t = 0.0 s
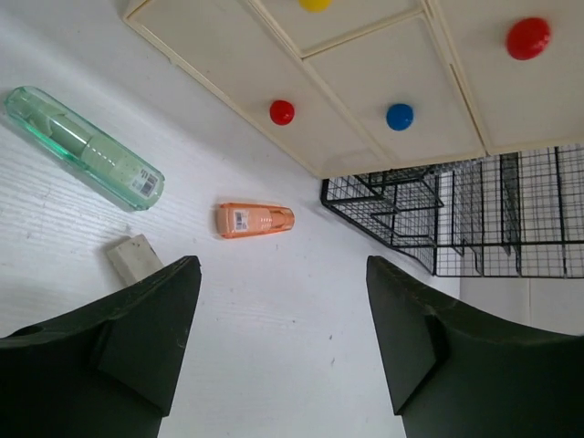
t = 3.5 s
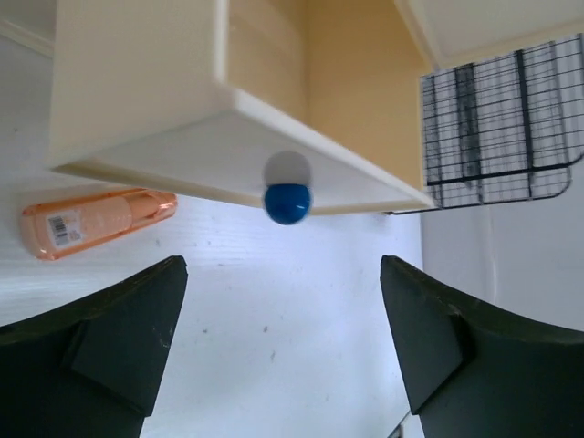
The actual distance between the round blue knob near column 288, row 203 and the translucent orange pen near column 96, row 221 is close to 10.9 centimeters.
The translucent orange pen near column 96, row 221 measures 2.5 centimeters across.
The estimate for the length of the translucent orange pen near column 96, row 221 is 8.2 centimeters.
